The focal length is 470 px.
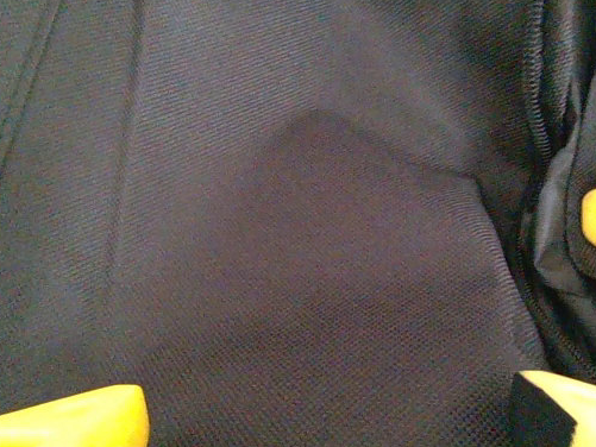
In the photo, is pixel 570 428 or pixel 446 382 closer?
pixel 570 428

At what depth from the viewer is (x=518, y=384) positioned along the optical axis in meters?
0.09

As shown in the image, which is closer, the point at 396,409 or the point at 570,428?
the point at 570,428

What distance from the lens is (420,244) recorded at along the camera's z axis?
130 mm

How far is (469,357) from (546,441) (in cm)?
3.5

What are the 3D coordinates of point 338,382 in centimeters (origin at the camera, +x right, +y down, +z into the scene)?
(1.0, 3.8, 11.1)

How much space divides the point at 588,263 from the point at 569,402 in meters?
0.07

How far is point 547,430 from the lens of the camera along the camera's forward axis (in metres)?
0.08

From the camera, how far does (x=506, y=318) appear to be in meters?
0.12

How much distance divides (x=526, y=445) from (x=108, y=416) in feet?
0.25

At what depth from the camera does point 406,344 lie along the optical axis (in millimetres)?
115

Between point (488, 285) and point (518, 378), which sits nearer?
point (518, 378)

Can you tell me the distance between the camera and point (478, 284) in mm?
121

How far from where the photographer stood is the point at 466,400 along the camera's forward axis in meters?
0.10

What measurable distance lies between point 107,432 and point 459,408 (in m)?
0.07

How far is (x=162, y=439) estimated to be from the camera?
4.28 inches

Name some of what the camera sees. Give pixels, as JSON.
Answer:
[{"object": "zipper", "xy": [535, 115]}]

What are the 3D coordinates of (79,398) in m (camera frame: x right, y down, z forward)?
(-0.039, 0.031, 0.085)
